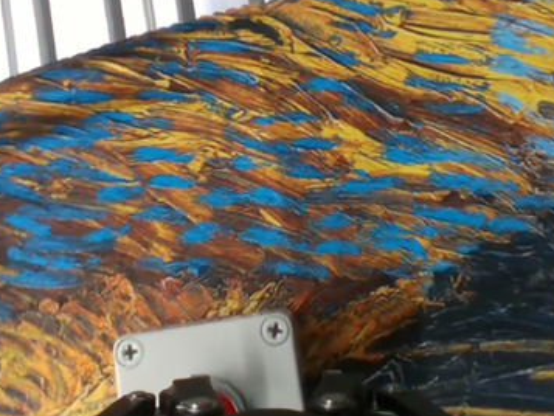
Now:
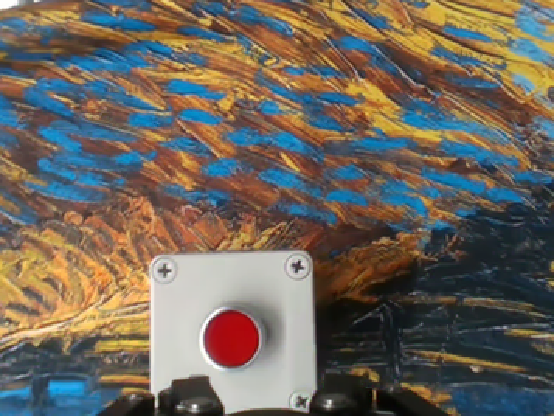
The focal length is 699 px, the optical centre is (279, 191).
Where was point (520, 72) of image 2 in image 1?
[505, 90]
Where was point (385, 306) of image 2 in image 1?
[394, 362]
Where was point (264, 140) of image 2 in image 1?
[241, 198]
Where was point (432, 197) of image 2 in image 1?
[428, 237]
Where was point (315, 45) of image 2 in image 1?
[282, 92]
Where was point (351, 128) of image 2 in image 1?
[331, 173]
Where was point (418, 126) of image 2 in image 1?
[402, 162]
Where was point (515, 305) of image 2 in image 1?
[538, 344]
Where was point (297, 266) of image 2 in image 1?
[274, 330]
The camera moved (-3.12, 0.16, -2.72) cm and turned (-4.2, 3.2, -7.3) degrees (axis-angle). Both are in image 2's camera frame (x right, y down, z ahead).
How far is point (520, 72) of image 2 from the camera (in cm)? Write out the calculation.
Match in image 1: (505, 90)
Lens distortion: small
Without the rotation = (505, 90) rotated by (4.2, -3.2, 7.3) degrees = (479, 66)
Parallax in x = 479 - 520 = -41 px
Pixels from centre = 479 - 279 = 200 px
Depth = (focal length * move right - pixels from centre * move ahead) / parallax = (699 * (-3.12) - 200 * (-2.72)) / (-41) = (-2180.88 - (-544)) / (-41) = -1636.88 / (-41) = 39.9 cm
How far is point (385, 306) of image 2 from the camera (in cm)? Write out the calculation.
Match in image 1: (394, 362)
Lens distortion: small
Without the rotation = (394, 362) rotated by (4.2, -3.2, 7.3) degrees = (334, 318)
Parallax in x = 334 - 385 = -51 px
Pixels from centre = 334 - 279 = 55 px
Depth = (focal length * move right - pixels from centre * move ahead) / parallax = (699 * (-3.12) - 55 * (-2.72)) / (-51) = (-2180.88 - (-149.6)) / (-51) = -2031.28 / (-51) = 39.8 cm
